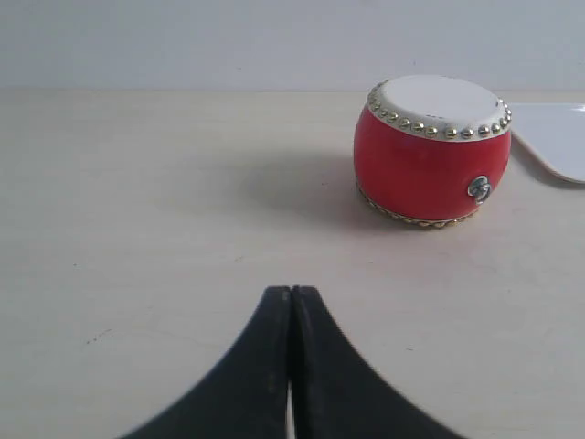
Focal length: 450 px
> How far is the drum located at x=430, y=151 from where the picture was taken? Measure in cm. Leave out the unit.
35.6
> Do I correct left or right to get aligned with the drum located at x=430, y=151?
right
